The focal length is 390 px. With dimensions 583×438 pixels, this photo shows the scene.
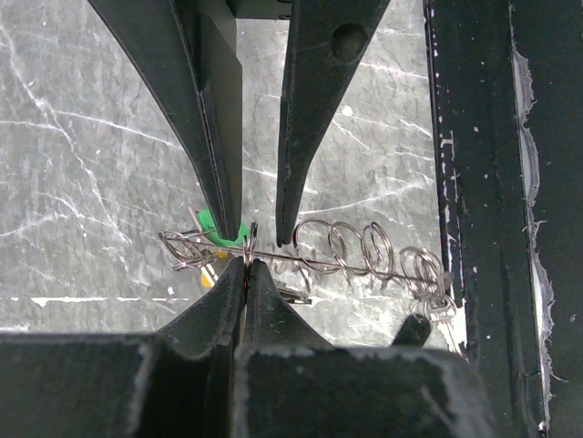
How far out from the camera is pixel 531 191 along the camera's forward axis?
0.325m

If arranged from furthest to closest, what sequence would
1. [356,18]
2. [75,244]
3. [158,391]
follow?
[75,244]
[356,18]
[158,391]

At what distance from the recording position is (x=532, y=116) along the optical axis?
33.1cm

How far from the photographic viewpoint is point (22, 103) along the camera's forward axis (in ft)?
1.494

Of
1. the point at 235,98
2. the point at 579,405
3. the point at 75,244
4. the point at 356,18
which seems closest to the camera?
the point at 356,18

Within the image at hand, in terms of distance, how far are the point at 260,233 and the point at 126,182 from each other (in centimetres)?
16.1

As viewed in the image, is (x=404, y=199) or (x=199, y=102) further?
(x=404, y=199)

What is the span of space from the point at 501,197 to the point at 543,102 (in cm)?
8.4

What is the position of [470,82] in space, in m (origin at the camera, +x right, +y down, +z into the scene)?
(0.153, -0.117, 0.347)

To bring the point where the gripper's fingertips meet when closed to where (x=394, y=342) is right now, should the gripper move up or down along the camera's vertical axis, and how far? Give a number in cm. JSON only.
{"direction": "down", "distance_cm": 8.6}

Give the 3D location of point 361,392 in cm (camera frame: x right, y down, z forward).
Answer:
(0.5, 1.4, 3.2)

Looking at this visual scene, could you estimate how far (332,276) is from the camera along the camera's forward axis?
355 mm

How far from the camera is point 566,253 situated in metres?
0.315

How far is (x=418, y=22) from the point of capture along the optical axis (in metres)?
0.364

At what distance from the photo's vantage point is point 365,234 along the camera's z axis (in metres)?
0.353

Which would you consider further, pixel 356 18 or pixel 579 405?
pixel 579 405

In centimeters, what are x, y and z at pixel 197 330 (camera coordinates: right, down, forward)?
(-2.0, 2.3, 8.0)

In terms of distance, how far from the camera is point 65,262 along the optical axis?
0.417 meters

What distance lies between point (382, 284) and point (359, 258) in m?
0.029

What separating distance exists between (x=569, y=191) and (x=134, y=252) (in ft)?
1.292

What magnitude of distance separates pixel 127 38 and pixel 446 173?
0.310 meters

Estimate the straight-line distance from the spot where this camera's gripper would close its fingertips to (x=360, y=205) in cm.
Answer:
22.4

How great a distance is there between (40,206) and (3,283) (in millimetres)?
100

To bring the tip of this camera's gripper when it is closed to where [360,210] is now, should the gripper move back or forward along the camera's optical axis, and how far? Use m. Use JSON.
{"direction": "forward", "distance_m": 0.208}

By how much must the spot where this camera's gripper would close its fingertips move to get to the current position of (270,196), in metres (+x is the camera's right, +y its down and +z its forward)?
(-0.005, -0.040, 0.226)

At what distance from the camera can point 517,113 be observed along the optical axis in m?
0.334

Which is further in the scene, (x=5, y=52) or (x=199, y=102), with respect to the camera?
(x=5, y=52)
